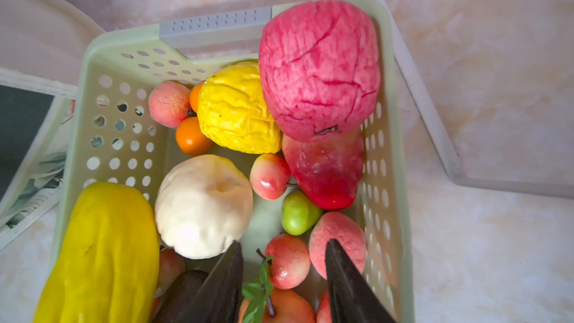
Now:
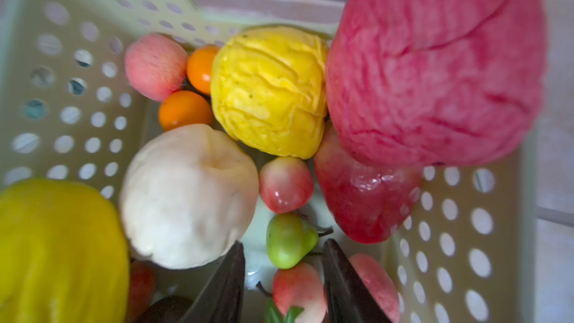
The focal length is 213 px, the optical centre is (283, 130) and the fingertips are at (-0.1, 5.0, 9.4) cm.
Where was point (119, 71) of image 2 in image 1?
[145, 111]
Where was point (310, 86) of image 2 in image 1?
[258, 101]
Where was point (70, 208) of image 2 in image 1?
[121, 201]
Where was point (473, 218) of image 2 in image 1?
[381, 167]
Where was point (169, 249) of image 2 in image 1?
[184, 246]
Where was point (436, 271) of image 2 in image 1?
[374, 217]
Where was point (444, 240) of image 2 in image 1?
[375, 191]
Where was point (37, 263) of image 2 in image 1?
[104, 228]
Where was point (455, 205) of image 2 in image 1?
[375, 161]
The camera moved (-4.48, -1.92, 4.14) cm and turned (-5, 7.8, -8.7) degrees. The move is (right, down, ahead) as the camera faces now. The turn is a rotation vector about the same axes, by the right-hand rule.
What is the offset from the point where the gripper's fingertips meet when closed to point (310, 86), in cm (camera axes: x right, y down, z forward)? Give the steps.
Match in image 1: (258, 101)
Lens distortion: small
With the camera's turn undone = (258, 101) rotated by (5, -7.8, 8.7) degrees = (234, 75)
Disparity in x = 234 − 310 = -76 px
Pixels from centre = 234 − 283 = -49 px
Depth = (focal length × move right − pixels from centre × move ahead) ÷ disparity = (213 × (-4.48) − (-49) × 4.14) ÷ (-76) = (-954.24 − (-202.86)) ÷ (-76) = -751.38 ÷ (-76) = 9.9 cm
Right of the camera = (x − centre x) × depth ÷ focal length = (310 − 283) × 9.9 ÷ 213 = 1.3 cm
Down from the camera = (y − centre y) × depth ÷ focal length = (86 − 130) × 9.9 ÷ 213 = -2.0 cm
Offset = (right, down, depth) − fingertips = (1.3, -2.0, 9.9) − (-0.1, 5.0, 9.4) = (1.4, -7.0, 0.5) cm
Would closing now pinch that exact spot? no
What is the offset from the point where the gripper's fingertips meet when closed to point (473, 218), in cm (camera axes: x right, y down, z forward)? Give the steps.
Match in image 1: (381, 167)
Lens distortion: small
With the camera's turn undone = (381, 167) rotated by (5, -7.8, 8.7) degrees = (342, 158)
Disparity in x = 342 − 473 = -131 px
Pixels from centre = 342 − 283 = 59 px
Depth = (focal length × move right − pixels from centre × move ahead) ÷ disparity = (213 × (-4.48) − 59 × 4.14) ÷ (-131) = (-954.24 − 244.26) ÷ (-131) = -1198.5 ÷ (-131) = 9.1 cm
Right of the camera ≈ 8.1 cm
Down from the camera ≈ 3.6 cm
Offset = (right, down, depth) − fingertips = (8.1, 3.6, 9.1) − (-0.1, 5.0, 9.4) = (8.2, -1.4, -0.3) cm
Would closing now pinch that exact spot? no
